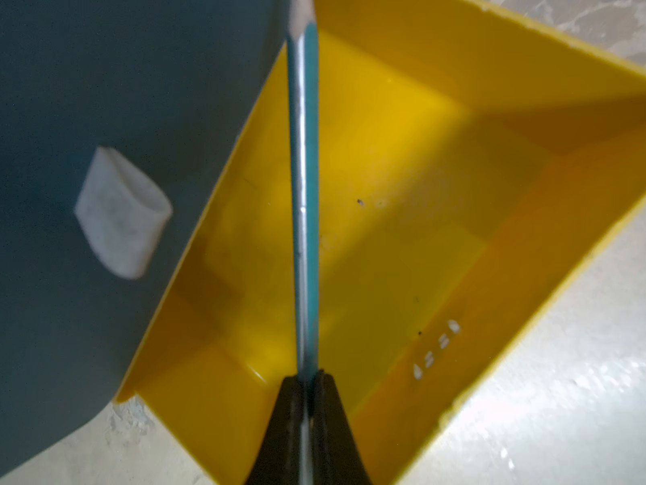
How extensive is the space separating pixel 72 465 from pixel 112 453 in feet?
0.181

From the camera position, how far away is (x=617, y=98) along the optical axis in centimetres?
7.7

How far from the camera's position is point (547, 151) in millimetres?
119

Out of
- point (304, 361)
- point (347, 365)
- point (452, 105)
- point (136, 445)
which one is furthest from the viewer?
point (136, 445)

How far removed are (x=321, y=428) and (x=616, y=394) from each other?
5.26 inches

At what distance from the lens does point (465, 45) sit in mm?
93

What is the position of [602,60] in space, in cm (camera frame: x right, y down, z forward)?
(7.0, -4.3, 7.0)

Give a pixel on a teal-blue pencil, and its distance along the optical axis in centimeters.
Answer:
[304,188], 6.6 centimeters

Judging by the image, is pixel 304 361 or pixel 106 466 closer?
pixel 304 361

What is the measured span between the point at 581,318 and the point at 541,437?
5.4 cm

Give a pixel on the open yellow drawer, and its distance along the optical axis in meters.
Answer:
(479, 63), 0.097 meters

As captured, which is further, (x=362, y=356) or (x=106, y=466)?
(x=106, y=466)

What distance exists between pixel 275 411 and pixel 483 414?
11.5 centimetres

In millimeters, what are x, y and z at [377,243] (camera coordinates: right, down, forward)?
(28, 0, 142)

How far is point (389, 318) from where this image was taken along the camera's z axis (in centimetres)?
14.2

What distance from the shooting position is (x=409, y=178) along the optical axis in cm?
13.6

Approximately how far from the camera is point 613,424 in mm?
121

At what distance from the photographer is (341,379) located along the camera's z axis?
0.495 feet

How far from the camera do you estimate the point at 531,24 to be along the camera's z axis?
2.88 inches
